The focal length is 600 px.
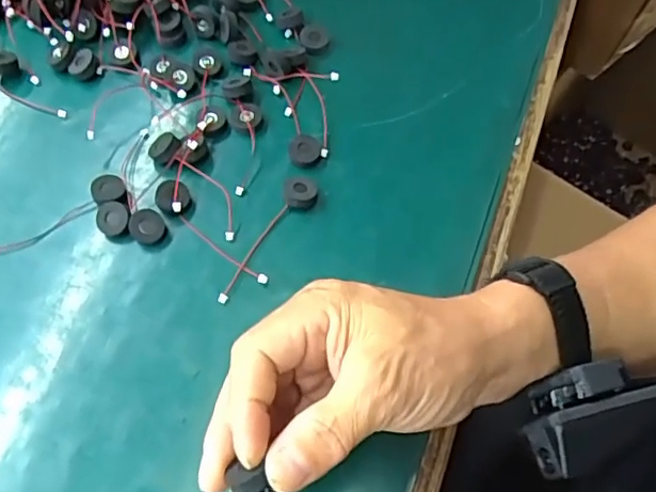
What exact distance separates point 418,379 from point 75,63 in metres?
0.323

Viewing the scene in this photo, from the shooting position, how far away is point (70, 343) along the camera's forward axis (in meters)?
0.336

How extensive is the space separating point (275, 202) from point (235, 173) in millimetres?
36

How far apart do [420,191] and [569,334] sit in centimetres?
13.7

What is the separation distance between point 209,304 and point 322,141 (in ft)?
0.430

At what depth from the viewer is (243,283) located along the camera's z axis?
0.354 m

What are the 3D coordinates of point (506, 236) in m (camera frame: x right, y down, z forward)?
(0.109, -0.006, 0.372)

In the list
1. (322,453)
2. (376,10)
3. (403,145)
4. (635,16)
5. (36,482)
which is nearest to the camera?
(322,453)

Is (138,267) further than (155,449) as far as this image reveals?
Yes

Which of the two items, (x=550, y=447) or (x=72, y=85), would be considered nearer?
(x=550, y=447)

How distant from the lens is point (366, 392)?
24.2 centimetres

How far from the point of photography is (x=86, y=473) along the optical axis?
30.6 centimetres

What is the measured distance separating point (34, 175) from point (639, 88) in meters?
1.285

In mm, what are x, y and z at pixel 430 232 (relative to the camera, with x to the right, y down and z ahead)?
(63, -9, 375)

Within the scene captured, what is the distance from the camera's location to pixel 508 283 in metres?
0.294

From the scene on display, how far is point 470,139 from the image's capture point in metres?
0.411

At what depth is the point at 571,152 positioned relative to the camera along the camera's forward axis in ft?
4.141

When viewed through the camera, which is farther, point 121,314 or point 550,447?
point 121,314

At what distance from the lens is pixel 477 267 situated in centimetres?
36.6

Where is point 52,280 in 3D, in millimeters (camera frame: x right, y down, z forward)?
(-165, 20, 352)

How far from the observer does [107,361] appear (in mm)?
331

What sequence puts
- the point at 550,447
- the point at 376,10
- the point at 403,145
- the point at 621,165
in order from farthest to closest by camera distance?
the point at 621,165, the point at 376,10, the point at 403,145, the point at 550,447

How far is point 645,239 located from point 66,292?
32.7 cm
